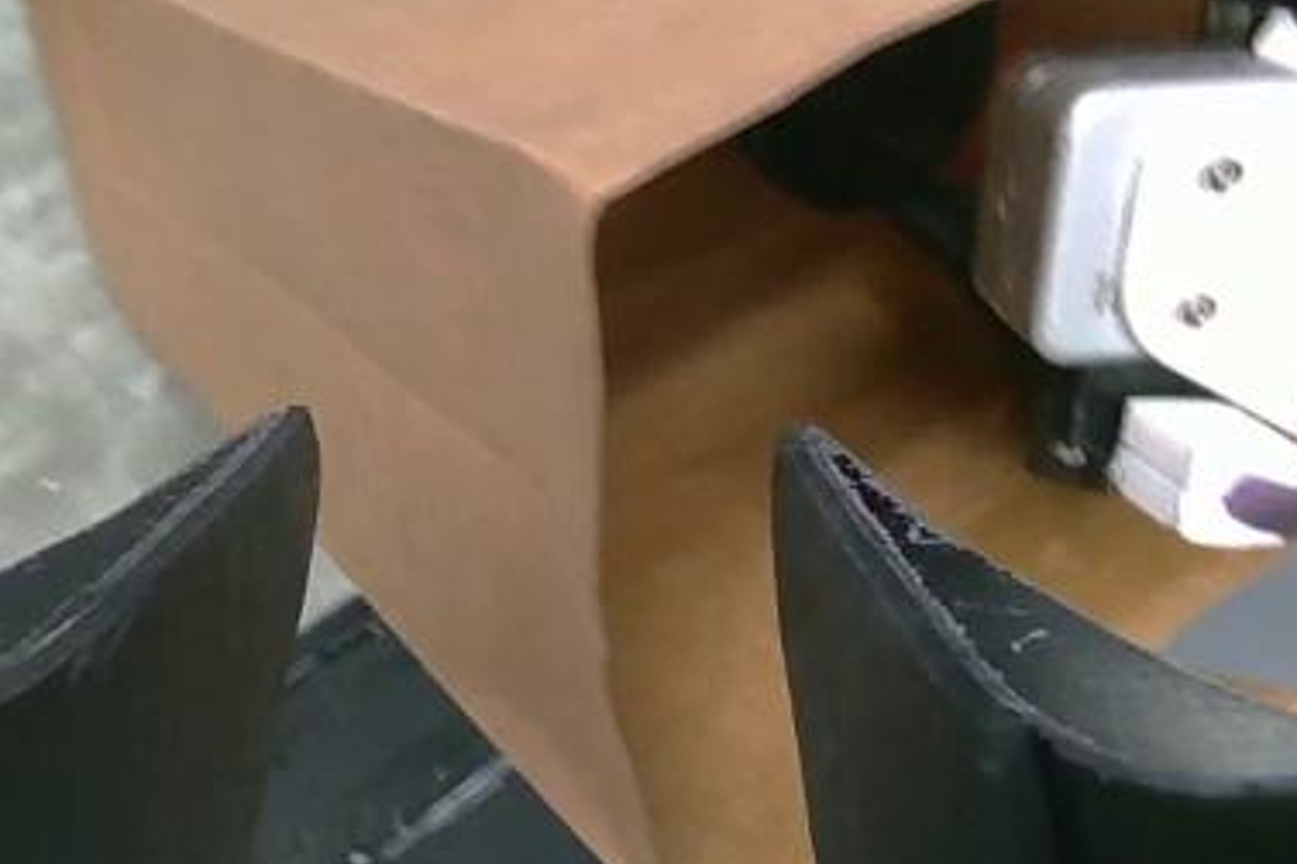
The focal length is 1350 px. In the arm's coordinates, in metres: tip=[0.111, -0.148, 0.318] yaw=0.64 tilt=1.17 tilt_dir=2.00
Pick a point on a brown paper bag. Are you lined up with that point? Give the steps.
Brown paper bag: pixel (404, 111)
Spot straight below the gripper: (537, 444)
Offset right in the image ≈ -0.015 m
Offset up in the image ≈ 0.040 m
Image right, in the arm's axes = (cos(yaw), sin(yaw)) = (cos(0.64), sin(0.64)) = (0.802, 0.597)
Image up, in the arm's axes = (-sin(yaw), cos(yaw)) = (-0.597, 0.802)
Move = offset right * image right + offset up * image up = -0.015 * (0.802, 0.597) + 0.040 * (-0.597, 0.802) = (-0.036, 0.023) m
New position = tip + move = (0.111, -0.148) + (-0.036, 0.023) = (0.075, -0.125) m
Length of the move = sqrt((-0.036)^2 + 0.023^2) = 0.043 m
Lined up (within 0.02 m)? 0.043 >= 0.02, so no
